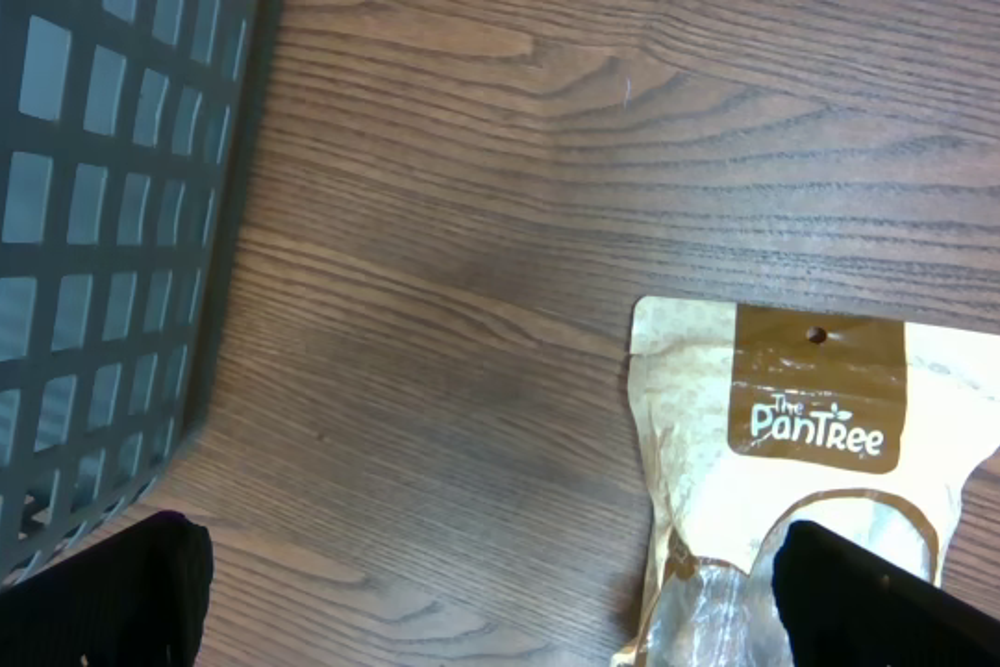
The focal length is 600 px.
**Question:** Give the horizontal offset in the image from the fingertips to the brown PanTree pouch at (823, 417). Measure in mm. Answer in JSON. Count left as positive.
**Answer:** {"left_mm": -139}

